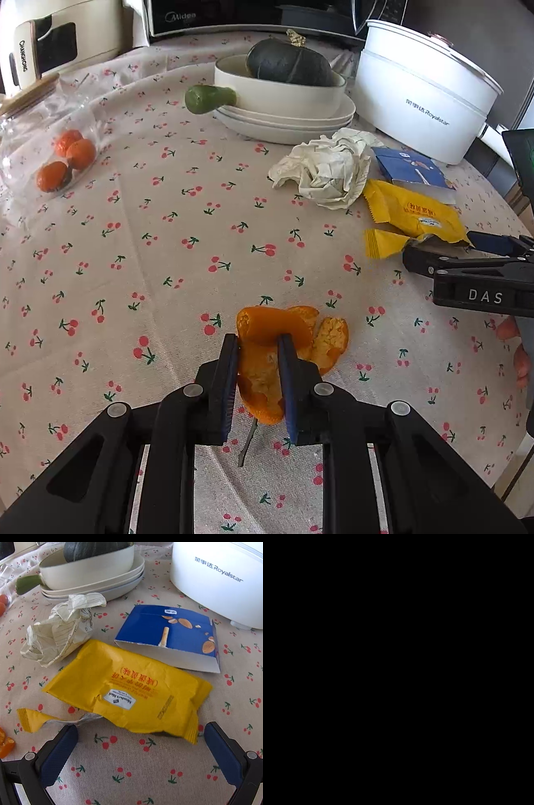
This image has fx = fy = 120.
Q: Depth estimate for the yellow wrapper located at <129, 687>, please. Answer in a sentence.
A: The yellow wrapper located at <129, 687> has a depth from the camera of 0.107 m.
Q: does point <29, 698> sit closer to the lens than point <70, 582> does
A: yes
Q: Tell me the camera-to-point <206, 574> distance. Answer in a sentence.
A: The depth of point <206, 574> is 0.131 m.
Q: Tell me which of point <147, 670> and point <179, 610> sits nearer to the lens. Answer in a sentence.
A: Between point <147, 670> and point <179, 610>, the one that comes first in depth is point <147, 670>.
